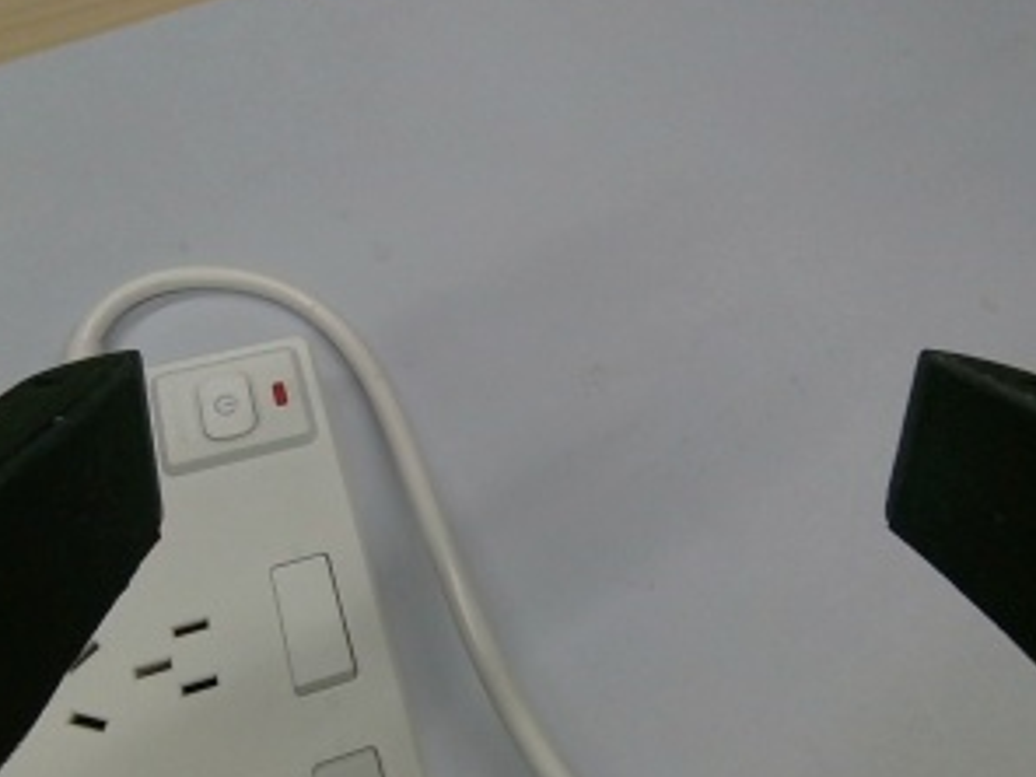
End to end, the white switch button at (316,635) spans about 0.03 m.
